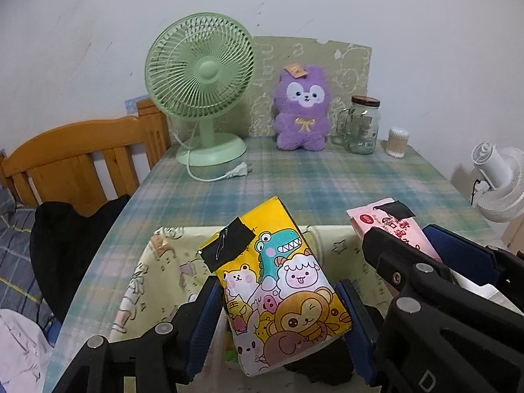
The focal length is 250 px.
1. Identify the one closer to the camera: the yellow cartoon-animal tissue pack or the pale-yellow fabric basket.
yellow cartoon-animal tissue pack
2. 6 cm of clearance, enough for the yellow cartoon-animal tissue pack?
Yes.
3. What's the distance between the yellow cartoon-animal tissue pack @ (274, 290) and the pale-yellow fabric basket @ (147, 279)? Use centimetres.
11.9
